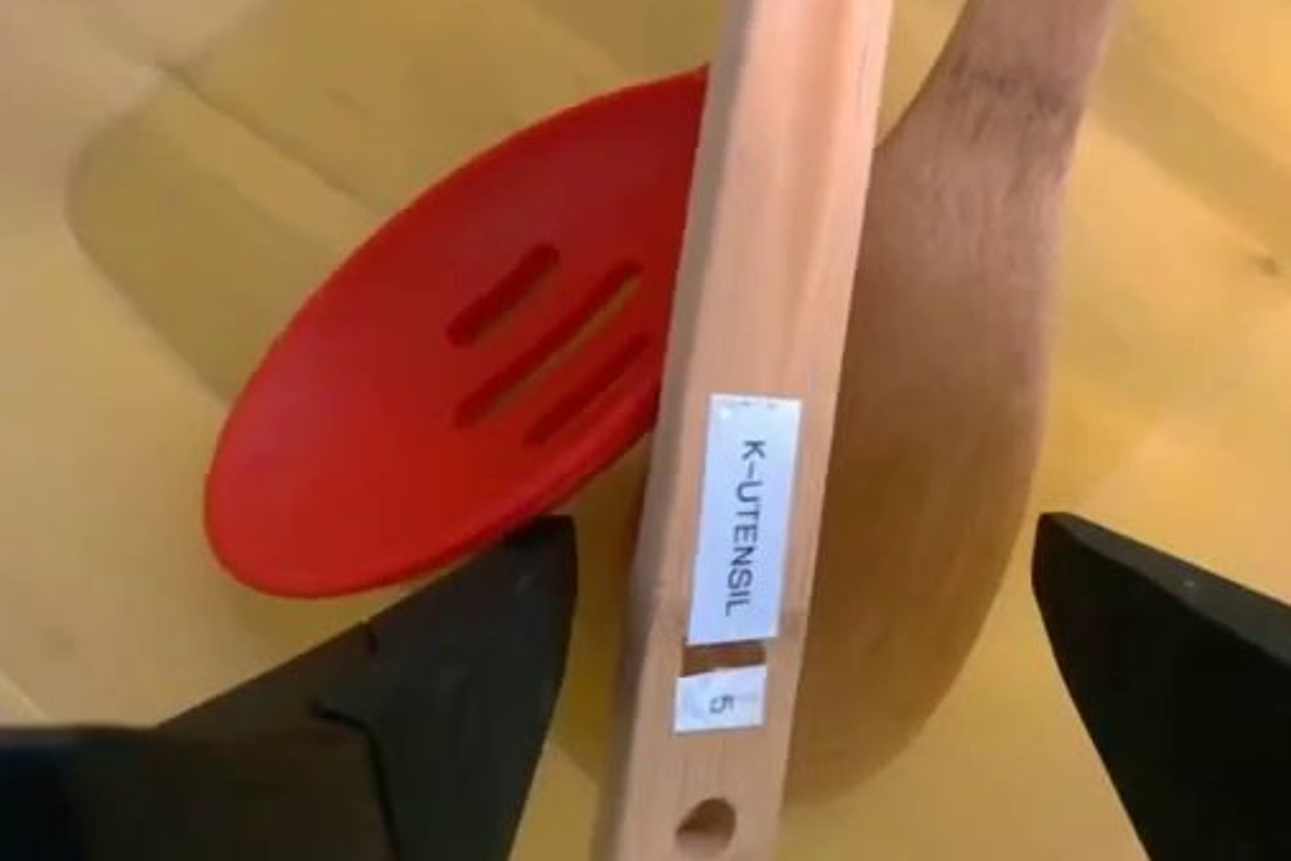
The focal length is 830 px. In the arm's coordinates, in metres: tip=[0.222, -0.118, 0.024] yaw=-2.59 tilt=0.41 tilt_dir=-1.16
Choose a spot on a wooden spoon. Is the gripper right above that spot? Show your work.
Wooden spoon: at (971, 327)
Going straight down, the gripper lands at: (819, 542)
Offset right in the picture ≈ 0.024 m
Offset up in the picture ≈ 0.030 m
Picture right, in the arm's axes = (cos(yaw), sin(yaw)) = (cos(-2.59), sin(-2.59)) = (-0.852, -0.524)
Picture up, in the arm's axes = (-sin(yaw), cos(yaw)) = (0.524, -0.852)
Move = offset right × picture right + offset up × picture up = 0.024 × (-0.852, -0.524) + 0.030 × (0.524, -0.852) = (-0.005, -0.038) m
Target = tip + move = (0.222, -0.118) + (-0.005, -0.038) = (0.217, -0.156) m
Distance to move = √((-0.005)² + (-0.038)²) = 0.038 m
Lined up (within 0.02 m)? 0.038 ≥ 0.02, so no
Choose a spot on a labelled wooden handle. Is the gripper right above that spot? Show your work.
Labelled wooden handle: at (765, 327)
Going straight down, the gripper lands at: (819, 542)
Offset right in the picture ≈ -0.008 m
Offset up in the picture ≈ 0.026 m
Picture right, in the arm's axes = (cos(yaw), sin(yaw)) = (cos(-2.59), sin(-2.59)) = (-0.852, -0.524)
Picture up, in the arm's axes = (-sin(yaw), cos(yaw)) = (0.524, -0.852)
Move = offset right × picture right + offset up × picture up = -0.008 × (-0.852, -0.524) + 0.026 × (0.524, -0.852) = (0.020, -0.018) m
Target = tip + move = (0.222, -0.118) + (0.020, -0.018) = (0.242, -0.136) m
Distance to move = √(0.020² + (-0.018)²) = 0.027 m
Lined up (within 0.02 m)? 0.027 ≥ 0.02, so no
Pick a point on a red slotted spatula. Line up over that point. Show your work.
Red slotted spatula: at (444, 378)
Going straight down, the gripper lands at: (819, 542)
Offset right in the picture ≈ -0.052 m
Offset up in the picture ≈ 0.022 m
Picture right, in the arm's axes = (cos(yaw), sin(yaw)) = (cos(-2.59), sin(-2.59)) = (-0.852, -0.524)
Picture up, in the arm's axes = (-sin(yaw), cos(yaw)) = (0.524, -0.852)
Move = offset right × picture right + offset up × picture up = -0.052 × (-0.852, -0.524) + 0.022 × (0.524, -0.852) = (0.056, 0.009) m
Target = tip + move = (0.222, -0.118) + (0.056, 0.009) = (0.278, -0.109) m
Distance to move = √(0.056² + 0.009²) = 0.057 m
Lined up already (within 0.02 m)? 0.057 ≥ 0.02, so no
